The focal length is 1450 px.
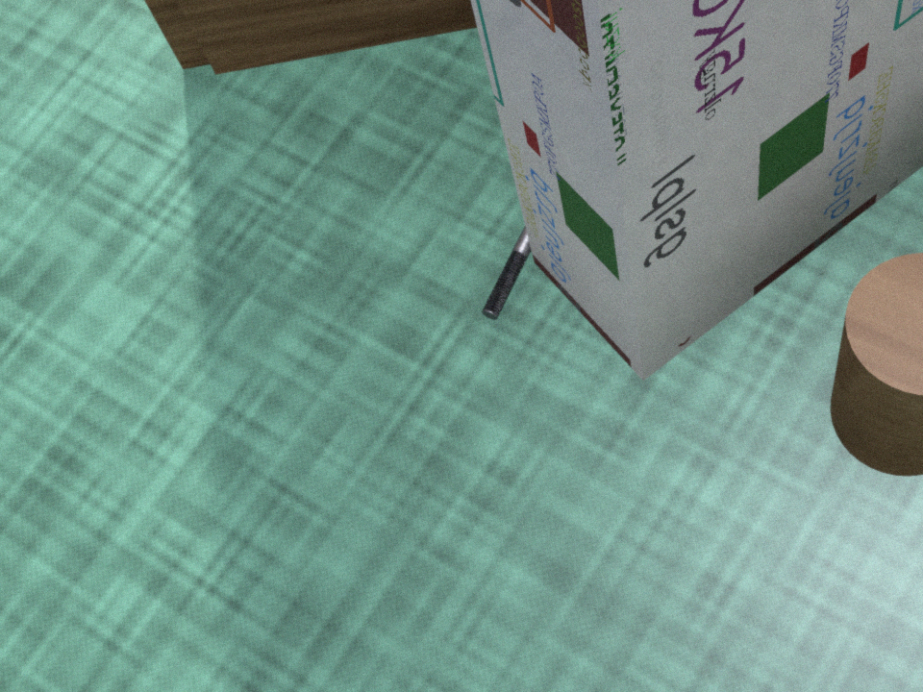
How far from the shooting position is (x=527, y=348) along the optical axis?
12.65 inches

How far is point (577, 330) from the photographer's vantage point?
12.64 inches

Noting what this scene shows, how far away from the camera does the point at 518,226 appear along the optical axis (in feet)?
1.099

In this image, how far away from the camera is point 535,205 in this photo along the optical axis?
0.296 meters

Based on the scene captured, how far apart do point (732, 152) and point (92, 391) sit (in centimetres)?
16.0

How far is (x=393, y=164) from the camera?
1.141ft

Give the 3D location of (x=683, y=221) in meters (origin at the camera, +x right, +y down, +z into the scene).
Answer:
(0.041, -0.023, 0.266)

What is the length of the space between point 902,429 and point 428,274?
11.3cm

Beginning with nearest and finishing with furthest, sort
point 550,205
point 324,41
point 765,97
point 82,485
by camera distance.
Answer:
1. point 765,97
2. point 550,205
3. point 82,485
4. point 324,41

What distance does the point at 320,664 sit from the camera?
0.298m

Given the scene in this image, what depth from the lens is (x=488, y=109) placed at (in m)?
0.350

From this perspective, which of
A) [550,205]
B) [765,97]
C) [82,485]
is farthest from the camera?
[82,485]

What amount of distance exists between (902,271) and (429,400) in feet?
0.346

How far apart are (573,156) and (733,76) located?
3.1 cm

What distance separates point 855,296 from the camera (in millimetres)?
269

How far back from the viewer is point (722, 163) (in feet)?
0.849

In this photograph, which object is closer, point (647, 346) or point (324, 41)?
point (647, 346)

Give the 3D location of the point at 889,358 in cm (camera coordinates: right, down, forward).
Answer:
(7.8, 0.2, 26.2)

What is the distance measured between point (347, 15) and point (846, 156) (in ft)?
0.422

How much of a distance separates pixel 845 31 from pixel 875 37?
0.012 meters

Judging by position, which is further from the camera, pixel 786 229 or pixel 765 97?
pixel 786 229

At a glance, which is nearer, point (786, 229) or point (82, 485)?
point (786, 229)

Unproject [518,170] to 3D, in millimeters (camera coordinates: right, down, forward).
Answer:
(11, -35, 290)
